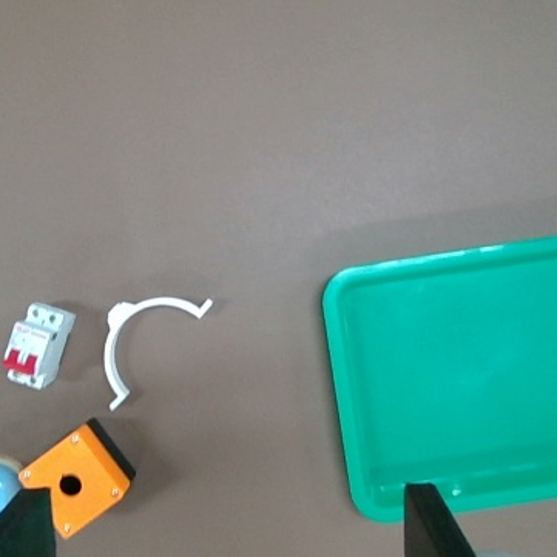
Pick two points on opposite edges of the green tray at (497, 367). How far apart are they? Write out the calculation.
Real size: about 26.5 cm
Edge pixels: (479, 247), (516, 502)
Size in pixels = sqrt((516 - 479)^2 + (502 - 247)^2) = 258 px
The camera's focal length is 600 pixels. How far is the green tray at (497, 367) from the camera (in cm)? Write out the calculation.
Distance from the camera = focal length * real size / size in pixels = 600 * 26.5 / 258 = 61.6 cm
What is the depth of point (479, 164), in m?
0.626
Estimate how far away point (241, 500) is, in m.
0.635
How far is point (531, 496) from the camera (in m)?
0.610
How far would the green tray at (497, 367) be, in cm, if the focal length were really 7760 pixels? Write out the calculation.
Distance from the camera = focal length * real size / size in pixels = 7760 * 26.5 / 258 = 797.1 cm
